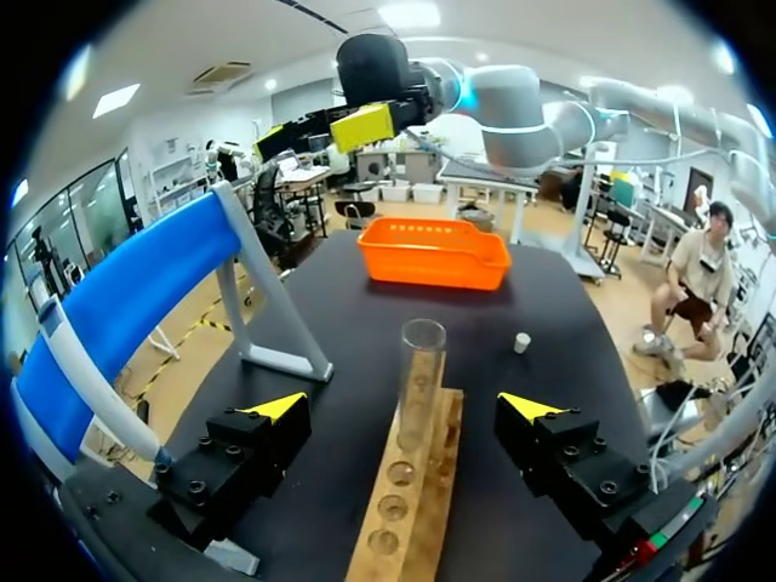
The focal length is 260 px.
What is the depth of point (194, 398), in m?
0.29
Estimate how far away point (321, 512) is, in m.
0.20
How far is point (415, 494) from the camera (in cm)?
15.3
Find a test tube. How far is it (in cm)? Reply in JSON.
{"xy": [421, 366], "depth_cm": 12.1}
